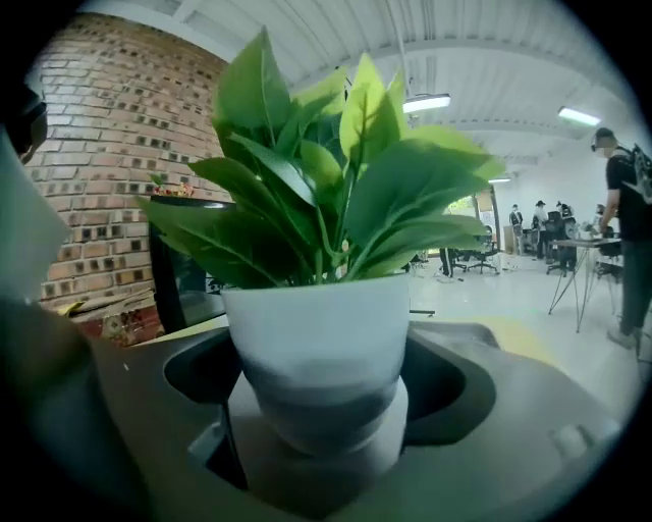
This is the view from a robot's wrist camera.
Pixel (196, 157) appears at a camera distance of 0.612m.
